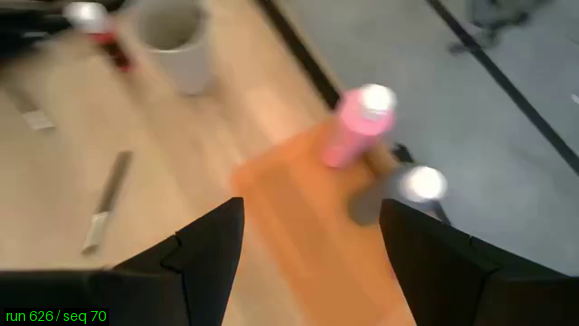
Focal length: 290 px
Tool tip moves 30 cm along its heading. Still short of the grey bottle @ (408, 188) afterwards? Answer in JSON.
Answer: {"result": false}
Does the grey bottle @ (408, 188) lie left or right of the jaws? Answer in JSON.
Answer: {"result": "right"}
